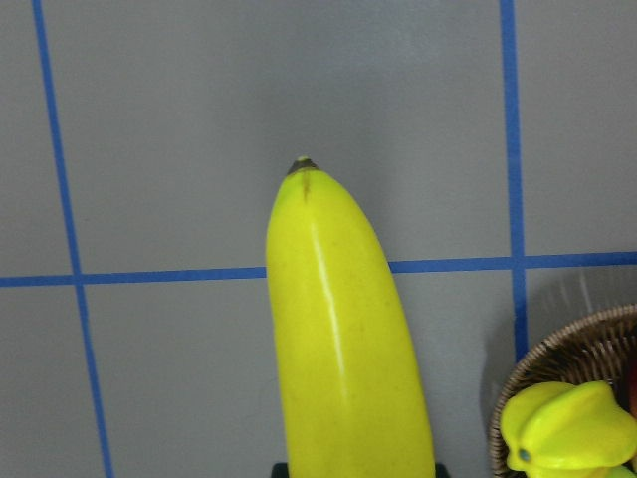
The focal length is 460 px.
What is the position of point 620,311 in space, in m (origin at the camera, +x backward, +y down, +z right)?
(-0.321, 0.052, 0.212)

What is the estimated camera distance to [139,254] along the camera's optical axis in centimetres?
44.0

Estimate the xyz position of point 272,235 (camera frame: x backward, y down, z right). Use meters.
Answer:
(-0.145, -0.001, -0.015)

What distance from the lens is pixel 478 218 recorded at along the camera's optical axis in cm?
36.6

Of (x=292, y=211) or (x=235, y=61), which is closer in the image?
(x=292, y=211)

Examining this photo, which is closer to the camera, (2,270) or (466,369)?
(466,369)

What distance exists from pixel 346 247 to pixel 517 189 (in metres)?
0.272

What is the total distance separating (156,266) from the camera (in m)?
0.438

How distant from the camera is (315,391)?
0.127 metres

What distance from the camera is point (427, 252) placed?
37.9 cm

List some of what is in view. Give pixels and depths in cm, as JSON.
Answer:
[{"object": "curved yellow banana", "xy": [338, 340], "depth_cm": 12.5}]

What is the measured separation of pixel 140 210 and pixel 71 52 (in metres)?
0.160

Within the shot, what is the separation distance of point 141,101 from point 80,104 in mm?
65

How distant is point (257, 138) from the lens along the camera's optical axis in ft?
1.305

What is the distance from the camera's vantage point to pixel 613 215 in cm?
34.4

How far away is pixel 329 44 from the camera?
37.3 cm

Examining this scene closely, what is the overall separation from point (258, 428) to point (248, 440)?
0.017 m

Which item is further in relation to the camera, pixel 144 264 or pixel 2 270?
pixel 2 270
